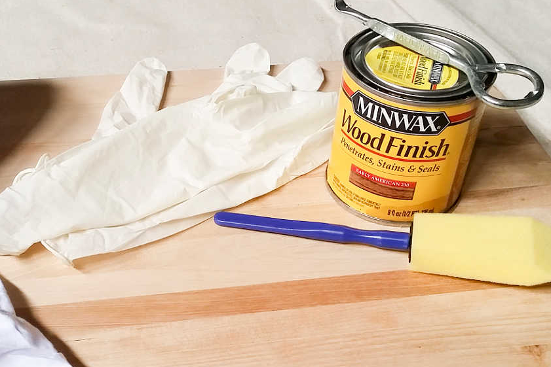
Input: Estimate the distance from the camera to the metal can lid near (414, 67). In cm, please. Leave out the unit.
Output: 53.9
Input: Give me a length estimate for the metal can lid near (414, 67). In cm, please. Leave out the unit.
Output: 7.4
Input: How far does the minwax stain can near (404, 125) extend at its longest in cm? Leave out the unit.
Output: 9.7
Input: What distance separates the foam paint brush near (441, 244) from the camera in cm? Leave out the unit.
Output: 53.0
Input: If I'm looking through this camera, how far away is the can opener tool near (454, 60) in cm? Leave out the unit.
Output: 52.8
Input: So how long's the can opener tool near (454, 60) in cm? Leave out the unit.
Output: 10.8
